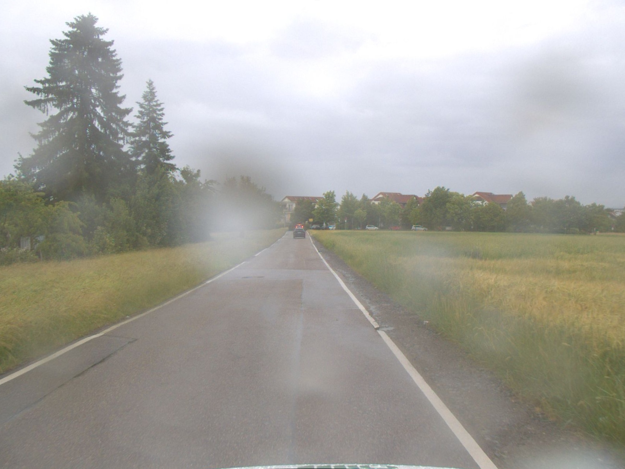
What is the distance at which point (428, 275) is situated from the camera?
12.2 metres

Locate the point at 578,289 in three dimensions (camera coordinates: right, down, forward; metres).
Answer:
(3.96, 0.77, 9.39)

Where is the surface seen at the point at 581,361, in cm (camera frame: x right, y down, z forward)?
(229, 104, 539)

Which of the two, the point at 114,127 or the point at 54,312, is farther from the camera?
the point at 114,127

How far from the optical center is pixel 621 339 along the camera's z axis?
5.44 meters

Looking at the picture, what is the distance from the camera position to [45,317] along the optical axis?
28.0ft

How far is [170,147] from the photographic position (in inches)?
2226

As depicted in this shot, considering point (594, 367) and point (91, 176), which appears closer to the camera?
point (594, 367)

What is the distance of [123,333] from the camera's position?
9.98 meters

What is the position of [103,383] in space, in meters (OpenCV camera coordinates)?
(-2.13, 1.45, 6.45)

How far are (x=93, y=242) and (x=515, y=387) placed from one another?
38610mm

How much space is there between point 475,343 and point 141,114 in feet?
179

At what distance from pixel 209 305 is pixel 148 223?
130ft

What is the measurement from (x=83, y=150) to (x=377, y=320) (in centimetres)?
4662

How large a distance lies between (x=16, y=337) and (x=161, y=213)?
45.2 metres

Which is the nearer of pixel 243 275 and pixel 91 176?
pixel 243 275

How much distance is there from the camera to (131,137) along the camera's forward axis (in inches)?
2172

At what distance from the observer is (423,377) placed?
21.9 feet

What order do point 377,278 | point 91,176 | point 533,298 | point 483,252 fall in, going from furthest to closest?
point 91,176 > point 483,252 > point 377,278 > point 533,298

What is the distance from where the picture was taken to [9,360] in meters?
7.95

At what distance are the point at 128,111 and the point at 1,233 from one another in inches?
898

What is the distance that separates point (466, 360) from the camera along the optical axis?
749cm

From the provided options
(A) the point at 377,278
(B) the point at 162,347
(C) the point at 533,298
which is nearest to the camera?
(C) the point at 533,298
